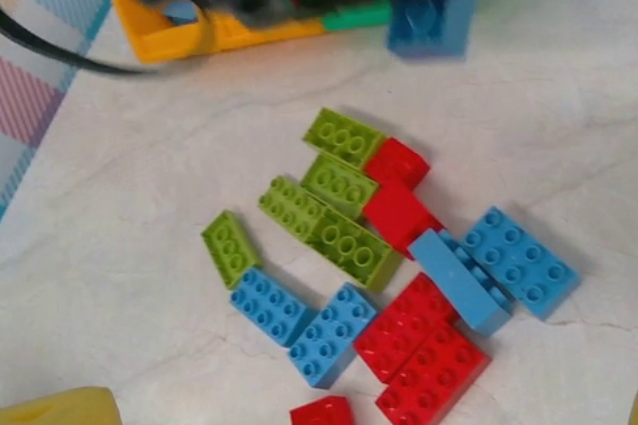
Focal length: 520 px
After mirroring the image top-to-bottom, which would appear higher, the legos at pixel (409,313) or the blue brick at pixel (434,13)?
1) the legos
2) the blue brick
-> 1) the legos
To protect a centred gripper from the blue brick at pixel (434,13), on which side should a bumper pad go, left or right?
1) left
2) right
-> 2) right
